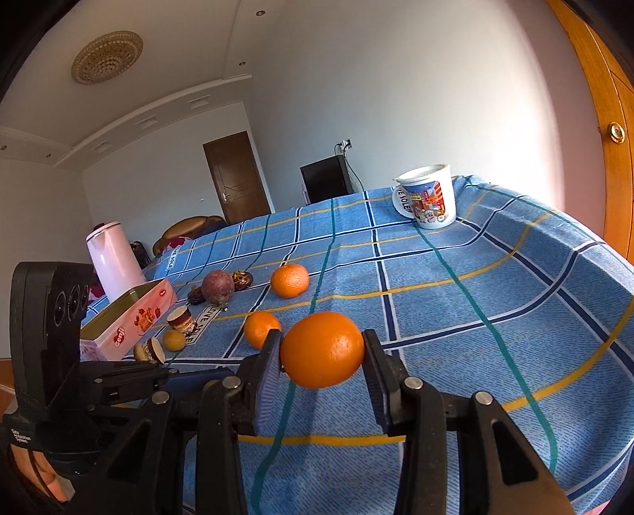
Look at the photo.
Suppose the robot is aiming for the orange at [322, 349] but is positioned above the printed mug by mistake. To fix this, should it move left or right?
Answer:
left
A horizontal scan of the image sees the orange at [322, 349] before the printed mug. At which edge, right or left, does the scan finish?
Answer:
right
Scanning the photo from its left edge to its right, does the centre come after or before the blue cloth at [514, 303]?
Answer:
before
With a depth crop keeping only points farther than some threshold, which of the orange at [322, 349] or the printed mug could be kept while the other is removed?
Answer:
the printed mug
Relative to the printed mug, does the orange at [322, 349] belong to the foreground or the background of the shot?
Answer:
the foreground
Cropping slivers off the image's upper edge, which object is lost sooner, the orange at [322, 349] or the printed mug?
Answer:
the printed mug
